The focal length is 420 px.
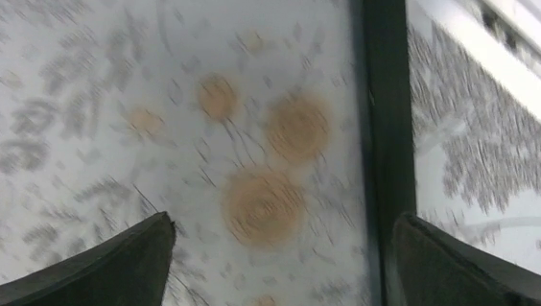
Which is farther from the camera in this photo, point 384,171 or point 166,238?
point 384,171

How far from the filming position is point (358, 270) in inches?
7.60

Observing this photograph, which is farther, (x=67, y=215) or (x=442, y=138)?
(x=67, y=215)

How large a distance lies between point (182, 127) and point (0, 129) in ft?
0.31

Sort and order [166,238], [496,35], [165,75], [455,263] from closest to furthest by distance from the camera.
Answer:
[455,263]
[166,238]
[496,35]
[165,75]

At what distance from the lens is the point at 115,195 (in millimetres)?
207

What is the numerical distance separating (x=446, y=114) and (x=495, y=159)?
0.03 metres

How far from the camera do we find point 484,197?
0.585 ft

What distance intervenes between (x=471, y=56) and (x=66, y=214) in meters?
0.20

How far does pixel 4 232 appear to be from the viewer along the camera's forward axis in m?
0.22

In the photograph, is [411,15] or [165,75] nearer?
[411,15]

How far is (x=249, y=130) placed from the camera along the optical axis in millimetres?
190

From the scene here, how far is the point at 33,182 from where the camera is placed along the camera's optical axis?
0.21 m

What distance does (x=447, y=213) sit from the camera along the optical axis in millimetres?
182

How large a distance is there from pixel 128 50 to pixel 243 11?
5.6cm

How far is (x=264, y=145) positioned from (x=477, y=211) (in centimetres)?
10.0

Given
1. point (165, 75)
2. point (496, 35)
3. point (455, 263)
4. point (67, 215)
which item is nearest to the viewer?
point (455, 263)

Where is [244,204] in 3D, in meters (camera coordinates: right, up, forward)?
(-0.012, -0.025, 0.197)

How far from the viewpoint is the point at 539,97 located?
0.17 m

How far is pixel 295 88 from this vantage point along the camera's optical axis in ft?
0.60

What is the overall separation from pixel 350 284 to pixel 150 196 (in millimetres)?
106

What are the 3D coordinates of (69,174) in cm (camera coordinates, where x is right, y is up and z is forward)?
(-10.0, -1.1, 20.9)

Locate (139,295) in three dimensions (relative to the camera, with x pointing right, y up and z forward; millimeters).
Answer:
(-37, -40, 116)
